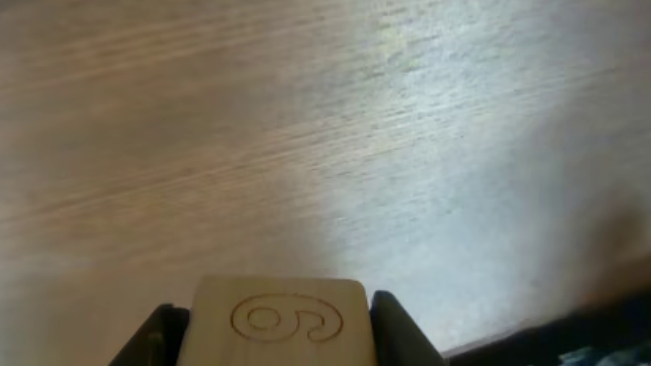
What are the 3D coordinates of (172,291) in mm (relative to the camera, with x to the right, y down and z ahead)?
(-59, 42, 194)

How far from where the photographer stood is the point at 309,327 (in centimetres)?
8.5

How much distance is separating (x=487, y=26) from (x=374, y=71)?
0.115ft

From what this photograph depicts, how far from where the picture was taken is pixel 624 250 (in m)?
0.319

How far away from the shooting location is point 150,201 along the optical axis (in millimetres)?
154

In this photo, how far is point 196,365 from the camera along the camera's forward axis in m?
0.077

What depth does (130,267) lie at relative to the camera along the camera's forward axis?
0.175 meters

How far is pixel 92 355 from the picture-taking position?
0.210 meters

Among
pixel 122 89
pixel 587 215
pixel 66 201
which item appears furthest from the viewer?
pixel 587 215

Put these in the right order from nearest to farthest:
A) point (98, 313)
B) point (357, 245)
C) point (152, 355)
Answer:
1. point (152, 355)
2. point (98, 313)
3. point (357, 245)

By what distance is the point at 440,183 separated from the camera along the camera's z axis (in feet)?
0.663

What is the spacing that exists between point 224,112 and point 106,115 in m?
0.032

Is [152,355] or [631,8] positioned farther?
[631,8]

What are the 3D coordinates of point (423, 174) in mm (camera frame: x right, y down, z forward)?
(35, -4, 193)

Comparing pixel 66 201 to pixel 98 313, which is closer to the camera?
pixel 66 201

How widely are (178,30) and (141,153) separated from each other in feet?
0.132

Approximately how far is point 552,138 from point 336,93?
0.100m

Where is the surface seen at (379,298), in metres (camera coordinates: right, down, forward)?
(0.009, 0.020, 0.092)

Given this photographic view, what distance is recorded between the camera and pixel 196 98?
0.433 ft

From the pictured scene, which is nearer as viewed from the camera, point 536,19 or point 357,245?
point 536,19

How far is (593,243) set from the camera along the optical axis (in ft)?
0.975

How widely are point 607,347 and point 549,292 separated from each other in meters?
0.111

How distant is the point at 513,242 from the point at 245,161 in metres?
0.160
